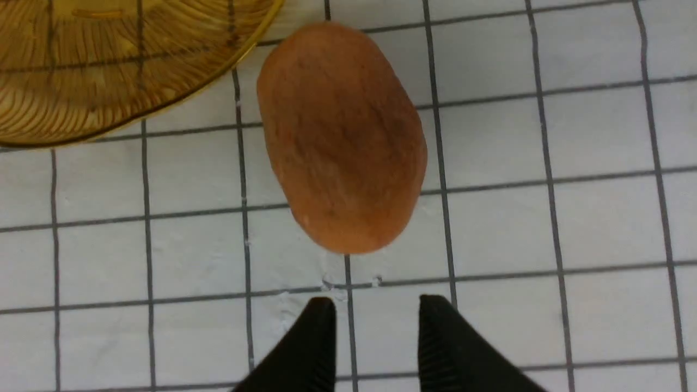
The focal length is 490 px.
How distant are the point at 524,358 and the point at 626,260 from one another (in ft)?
0.206

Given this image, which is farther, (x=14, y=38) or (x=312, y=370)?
(x=14, y=38)

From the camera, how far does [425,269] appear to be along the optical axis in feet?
0.746

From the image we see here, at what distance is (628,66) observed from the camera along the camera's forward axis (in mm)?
229

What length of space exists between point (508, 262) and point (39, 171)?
23.3 cm

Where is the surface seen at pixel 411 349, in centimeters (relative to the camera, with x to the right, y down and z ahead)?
(2.4, 6.6, 22.5)

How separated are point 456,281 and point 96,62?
20.8 centimetres

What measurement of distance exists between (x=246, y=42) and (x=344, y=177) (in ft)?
0.314

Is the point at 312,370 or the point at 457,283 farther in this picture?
the point at 457,283

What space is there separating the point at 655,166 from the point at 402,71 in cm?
12.3

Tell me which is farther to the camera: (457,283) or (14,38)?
(14,38)

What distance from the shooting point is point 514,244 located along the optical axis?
22.5 cm

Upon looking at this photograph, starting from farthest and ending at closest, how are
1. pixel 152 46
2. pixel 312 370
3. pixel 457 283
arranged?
pixel 152 46 → pixel 457 283 → pixel 312 370

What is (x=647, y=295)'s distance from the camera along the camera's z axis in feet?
0.715

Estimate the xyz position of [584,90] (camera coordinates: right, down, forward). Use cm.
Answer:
(10.4, -5.3, 22.9)

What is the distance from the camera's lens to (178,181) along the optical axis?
9.53 inches

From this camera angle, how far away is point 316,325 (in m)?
0.098

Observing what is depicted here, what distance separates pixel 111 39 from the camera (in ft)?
0.822

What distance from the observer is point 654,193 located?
0.222 m

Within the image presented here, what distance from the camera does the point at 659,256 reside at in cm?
21.9

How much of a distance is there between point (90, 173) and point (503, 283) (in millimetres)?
206

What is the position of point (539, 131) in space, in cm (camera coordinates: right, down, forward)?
(8.3, -3.4, 22.9)

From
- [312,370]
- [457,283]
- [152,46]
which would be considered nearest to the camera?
[312,370]
